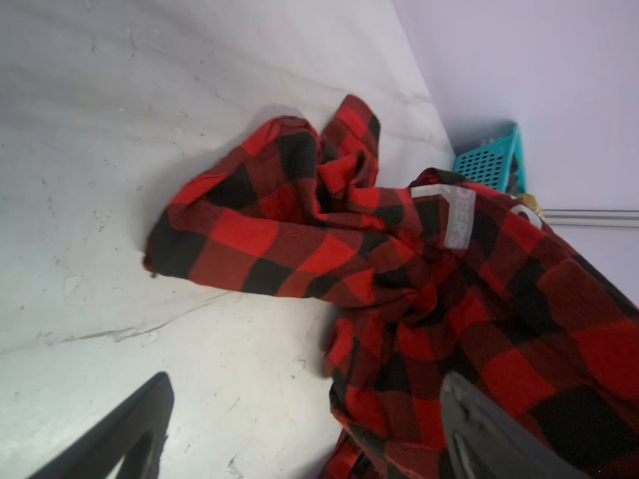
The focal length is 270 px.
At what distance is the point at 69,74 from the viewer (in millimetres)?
135

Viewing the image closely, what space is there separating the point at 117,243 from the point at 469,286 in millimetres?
290

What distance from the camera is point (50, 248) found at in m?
0.14

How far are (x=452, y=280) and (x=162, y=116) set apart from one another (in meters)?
0.29

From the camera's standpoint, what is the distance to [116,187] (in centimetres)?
15.4

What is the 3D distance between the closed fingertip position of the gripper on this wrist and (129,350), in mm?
138

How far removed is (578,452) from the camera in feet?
0.55

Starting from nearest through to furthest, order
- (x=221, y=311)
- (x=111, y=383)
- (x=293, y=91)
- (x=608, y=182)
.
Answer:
(x=111, y=383), (x=221, y=311), (x=293, y=91), (x=608, y=182)

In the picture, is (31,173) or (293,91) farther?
(293,91)

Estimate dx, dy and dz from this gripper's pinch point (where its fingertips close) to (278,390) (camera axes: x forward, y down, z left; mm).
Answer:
(169, 88, 36)

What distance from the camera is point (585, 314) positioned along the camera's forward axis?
0.19 meters

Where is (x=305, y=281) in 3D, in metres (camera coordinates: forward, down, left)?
(0.220, 0.032, 0.012)

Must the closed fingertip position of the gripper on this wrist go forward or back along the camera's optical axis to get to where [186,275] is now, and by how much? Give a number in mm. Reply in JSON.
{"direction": "forward", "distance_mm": 81}

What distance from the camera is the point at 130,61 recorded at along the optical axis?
0.15m

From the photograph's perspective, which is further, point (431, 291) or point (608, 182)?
point (608, 182)

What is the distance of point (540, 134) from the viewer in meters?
0.51

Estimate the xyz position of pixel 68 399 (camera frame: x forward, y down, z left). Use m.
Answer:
(0.147, 0.083, 0.140)

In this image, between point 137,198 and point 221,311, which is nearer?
point 137,198

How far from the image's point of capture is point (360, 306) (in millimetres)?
284

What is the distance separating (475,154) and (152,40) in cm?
56.1

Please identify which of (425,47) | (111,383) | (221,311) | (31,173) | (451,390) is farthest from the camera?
(425,47)

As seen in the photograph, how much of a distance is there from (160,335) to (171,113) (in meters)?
0.14

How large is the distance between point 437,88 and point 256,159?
421 millimetres

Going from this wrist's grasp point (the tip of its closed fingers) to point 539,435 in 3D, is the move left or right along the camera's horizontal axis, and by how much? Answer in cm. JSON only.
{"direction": "right", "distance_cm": 14.6}

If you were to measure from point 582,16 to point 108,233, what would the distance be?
1.775 feet

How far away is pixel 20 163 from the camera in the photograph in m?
0.13

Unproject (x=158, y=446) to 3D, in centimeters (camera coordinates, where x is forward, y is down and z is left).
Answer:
(8.5, 6.2, 5.1)
